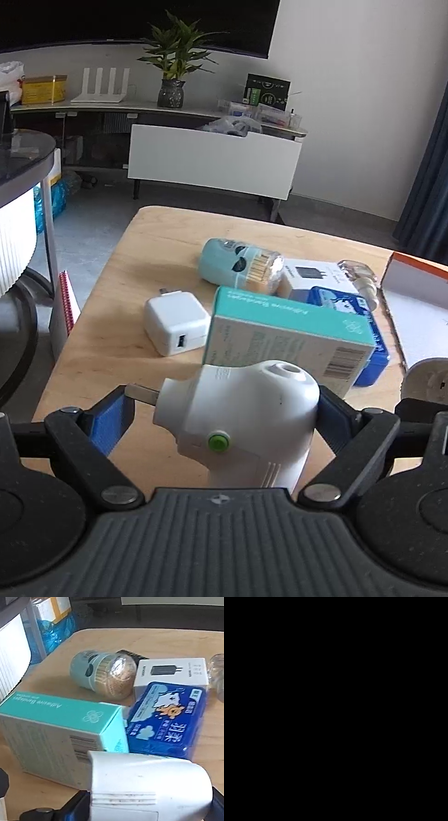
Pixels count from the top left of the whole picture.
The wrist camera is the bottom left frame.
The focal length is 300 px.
Looking at the teal bandage box at (59, 732) and the toothpick jar at (105, 675), what sits nearer the lens is the teal bandage box.
In reality, the toothpick jar at (105, 675) is 44 millimeters wide.
